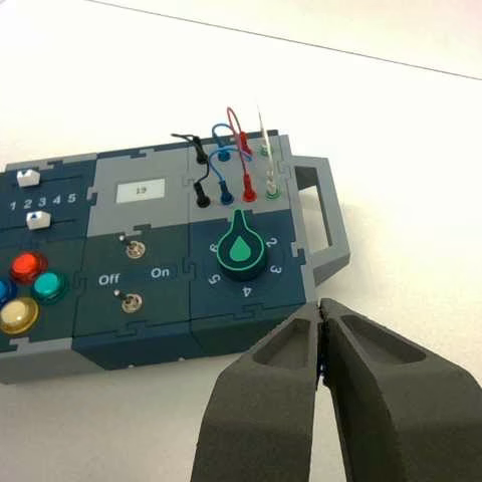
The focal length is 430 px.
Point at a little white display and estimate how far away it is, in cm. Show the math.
Position in the image: (140, 190)
Endpoints: (117, 194), (164, 187)
Size in the image = √((164 − 117)² + (194 − 187)²) = 48 px
True size ≈ 4.9 cm
Distance = focal length × true size ÷ size in the image = 430 × 4.9 ÷ 48 = 43.9 cm
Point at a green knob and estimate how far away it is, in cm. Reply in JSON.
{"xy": [241, 254], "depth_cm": 36.7}
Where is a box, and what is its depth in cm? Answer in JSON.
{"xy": [23, 367], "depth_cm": 37.5}
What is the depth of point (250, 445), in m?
0.069
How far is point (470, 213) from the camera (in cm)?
49.4
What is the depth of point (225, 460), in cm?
6.9
